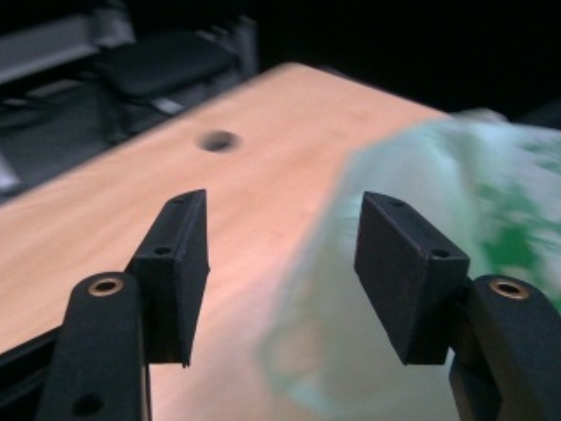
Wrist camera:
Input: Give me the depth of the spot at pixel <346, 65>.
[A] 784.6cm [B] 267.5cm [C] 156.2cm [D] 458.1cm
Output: [C]
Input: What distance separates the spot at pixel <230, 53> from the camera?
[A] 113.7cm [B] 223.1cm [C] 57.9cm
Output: [A]
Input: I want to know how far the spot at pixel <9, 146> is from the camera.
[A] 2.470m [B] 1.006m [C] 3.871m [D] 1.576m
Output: [D]
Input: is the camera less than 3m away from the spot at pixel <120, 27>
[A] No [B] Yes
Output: [B]
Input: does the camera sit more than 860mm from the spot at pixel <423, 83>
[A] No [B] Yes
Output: [B]
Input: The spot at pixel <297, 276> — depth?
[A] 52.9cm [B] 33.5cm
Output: [B]
